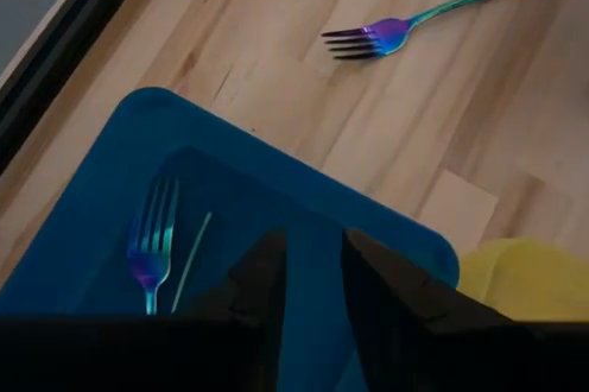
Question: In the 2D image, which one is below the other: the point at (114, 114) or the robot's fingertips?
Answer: In the 2D image, the robot's fingertips are below the point at (114, 114).

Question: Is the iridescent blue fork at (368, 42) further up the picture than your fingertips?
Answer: Yes.

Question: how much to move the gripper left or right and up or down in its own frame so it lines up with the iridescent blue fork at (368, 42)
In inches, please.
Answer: You'd move 1.8 in right and 2.2 in up.

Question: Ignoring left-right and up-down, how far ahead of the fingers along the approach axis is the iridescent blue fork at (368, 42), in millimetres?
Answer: Around 187 mm to go.

